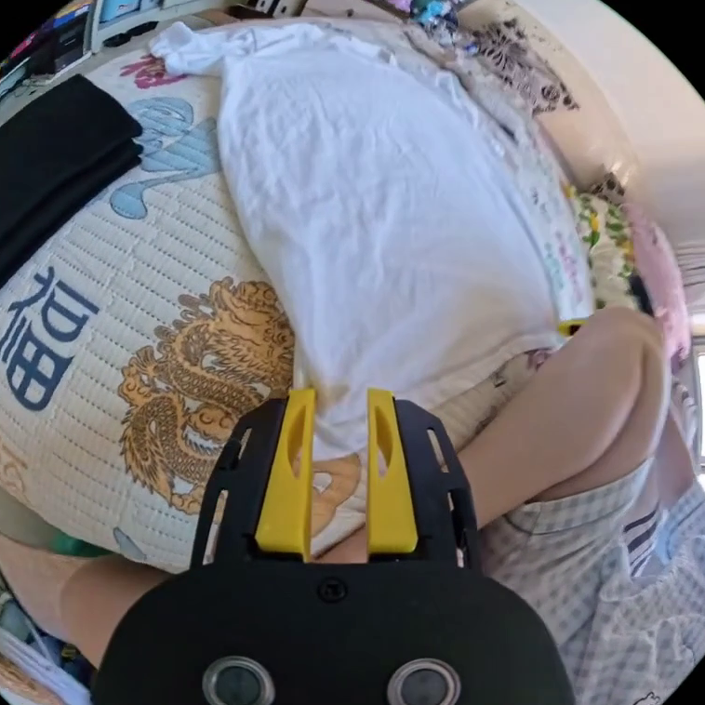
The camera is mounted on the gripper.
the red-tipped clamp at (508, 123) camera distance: Red-tipped clamp not found
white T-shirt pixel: (382, 208)
